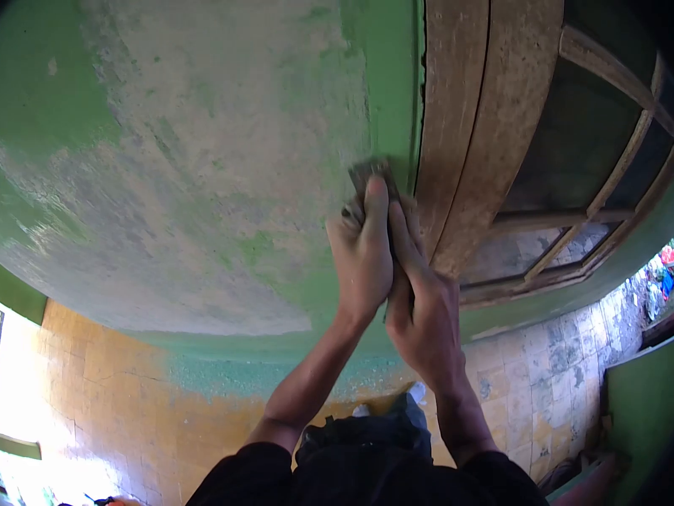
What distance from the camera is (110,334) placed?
1.496m

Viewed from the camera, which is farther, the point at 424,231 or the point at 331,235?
the point at 424,231

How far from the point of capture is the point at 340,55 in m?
0.135

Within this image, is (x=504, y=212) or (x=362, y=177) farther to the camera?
(x=504, y=212)

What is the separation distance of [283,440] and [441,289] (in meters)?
0.264

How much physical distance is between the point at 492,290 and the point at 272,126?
64.3 cm

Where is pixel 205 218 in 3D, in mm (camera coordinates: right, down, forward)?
(-150, -40, 268)

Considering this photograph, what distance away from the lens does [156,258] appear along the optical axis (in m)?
0.331

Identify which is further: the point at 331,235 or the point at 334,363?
the point at 334,363

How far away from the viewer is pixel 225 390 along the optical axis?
4.358 feet

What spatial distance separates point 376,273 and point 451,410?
20.9cm

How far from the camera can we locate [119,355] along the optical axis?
141.8 cm

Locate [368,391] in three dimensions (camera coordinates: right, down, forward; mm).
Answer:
(190, 791, 1325)

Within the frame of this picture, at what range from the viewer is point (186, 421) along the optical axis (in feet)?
3.864

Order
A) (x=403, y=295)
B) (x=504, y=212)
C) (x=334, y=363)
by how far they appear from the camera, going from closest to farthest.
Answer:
(x=403, y=295)
(x=334, y=363)
(x=504, y=212)

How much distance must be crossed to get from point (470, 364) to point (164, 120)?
5.518 ft

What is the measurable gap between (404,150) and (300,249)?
0.188 m

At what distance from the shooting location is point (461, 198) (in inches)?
10.62

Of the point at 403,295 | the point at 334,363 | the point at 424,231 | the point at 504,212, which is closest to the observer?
the point at 403,295

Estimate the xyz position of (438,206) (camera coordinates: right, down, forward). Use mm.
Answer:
(117, -53, 278)

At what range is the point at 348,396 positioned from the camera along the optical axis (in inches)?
52.09

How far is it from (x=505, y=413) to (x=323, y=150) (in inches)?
71.79

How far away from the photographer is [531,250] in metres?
1.619
